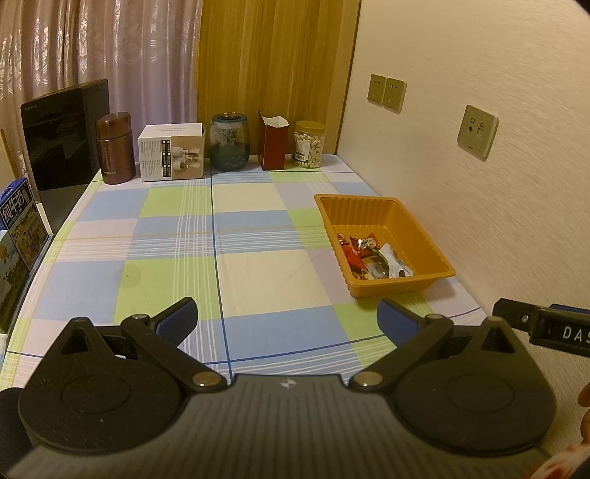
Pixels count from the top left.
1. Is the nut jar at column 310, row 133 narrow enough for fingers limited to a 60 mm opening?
No
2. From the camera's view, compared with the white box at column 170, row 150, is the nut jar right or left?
Right
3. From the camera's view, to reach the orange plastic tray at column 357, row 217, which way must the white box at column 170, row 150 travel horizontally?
Right
